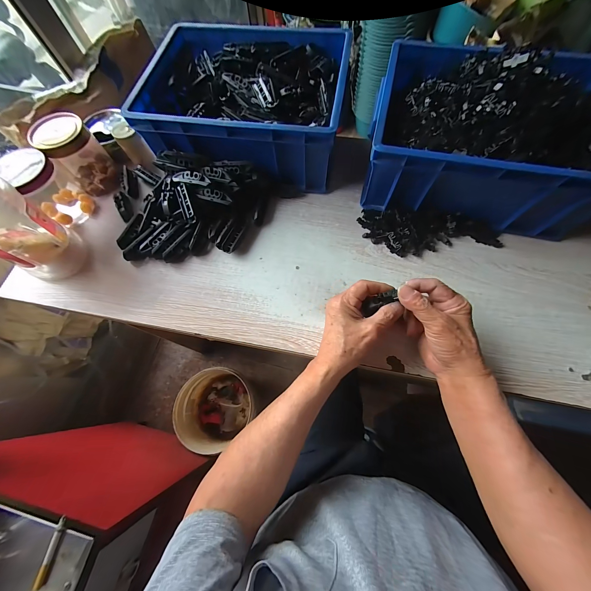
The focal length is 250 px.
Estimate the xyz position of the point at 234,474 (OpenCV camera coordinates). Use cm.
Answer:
(-7.1, 20.9, 28.9)

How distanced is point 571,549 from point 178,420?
2.925ft

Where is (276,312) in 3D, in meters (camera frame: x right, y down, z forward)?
(-0.030, 0.027, 0.391)

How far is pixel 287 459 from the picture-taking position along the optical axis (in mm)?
306

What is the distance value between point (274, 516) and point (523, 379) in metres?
0.404

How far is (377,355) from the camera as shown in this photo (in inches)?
14.20

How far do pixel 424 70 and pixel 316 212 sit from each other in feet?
0.916

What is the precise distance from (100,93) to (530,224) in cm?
91.3

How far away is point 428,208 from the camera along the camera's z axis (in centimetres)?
41.2

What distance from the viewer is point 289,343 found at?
1.226 feet

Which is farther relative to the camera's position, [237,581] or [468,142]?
[468,142]

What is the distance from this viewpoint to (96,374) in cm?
106.6

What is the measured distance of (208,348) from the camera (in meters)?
1.088

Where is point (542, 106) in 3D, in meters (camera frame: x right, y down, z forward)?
(0.308, -0.236, 0.310)

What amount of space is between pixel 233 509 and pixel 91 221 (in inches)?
21.11

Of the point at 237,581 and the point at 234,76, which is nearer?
the point at 237,581

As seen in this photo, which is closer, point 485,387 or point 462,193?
point 485,387

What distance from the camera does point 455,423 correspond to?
0.983 ft

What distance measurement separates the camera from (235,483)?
28.4 cm

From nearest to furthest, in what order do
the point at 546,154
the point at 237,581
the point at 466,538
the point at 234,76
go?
1. the point at 237,581
2. the point at 466,538
3. the point at 546,154
4. the point at 234,76

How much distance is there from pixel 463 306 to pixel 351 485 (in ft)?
0.927

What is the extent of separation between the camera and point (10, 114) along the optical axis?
0.509 m

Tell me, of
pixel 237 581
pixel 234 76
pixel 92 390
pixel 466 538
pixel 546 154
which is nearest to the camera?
pixel 237 581
